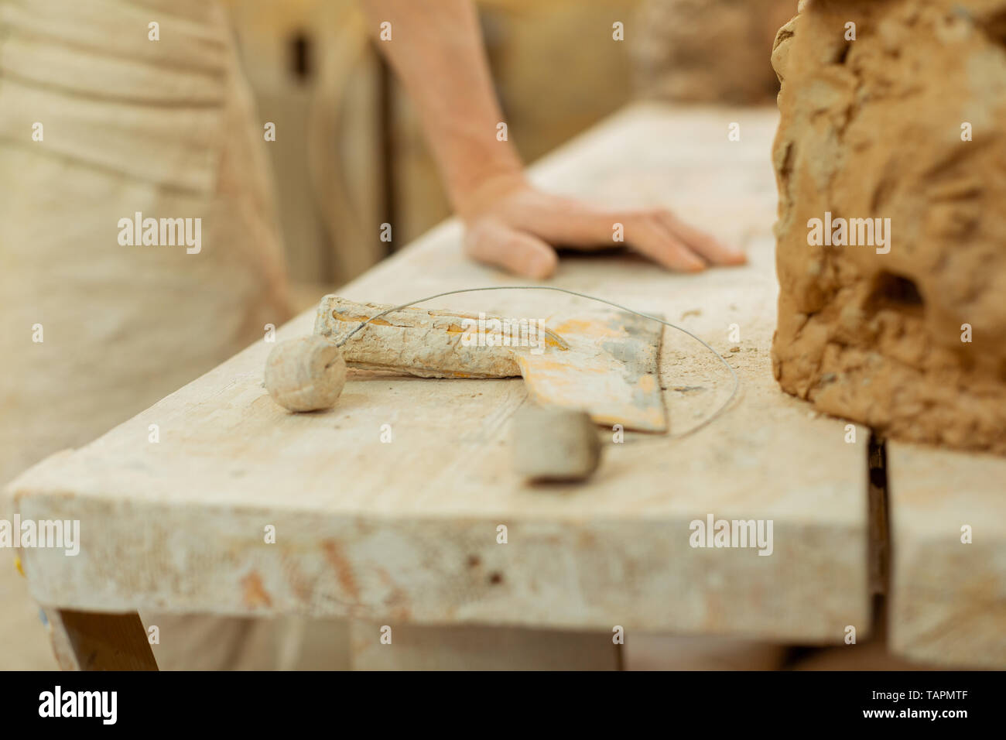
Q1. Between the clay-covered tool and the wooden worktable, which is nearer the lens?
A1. the wooden worktable

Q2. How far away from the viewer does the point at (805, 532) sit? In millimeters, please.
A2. roughly 712 millimeters

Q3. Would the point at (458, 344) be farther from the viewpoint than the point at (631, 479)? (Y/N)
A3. Y

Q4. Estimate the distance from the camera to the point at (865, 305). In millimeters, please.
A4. roughly 817 millimeters

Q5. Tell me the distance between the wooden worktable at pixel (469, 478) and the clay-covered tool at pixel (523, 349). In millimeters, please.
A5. roughly 149 millimeters

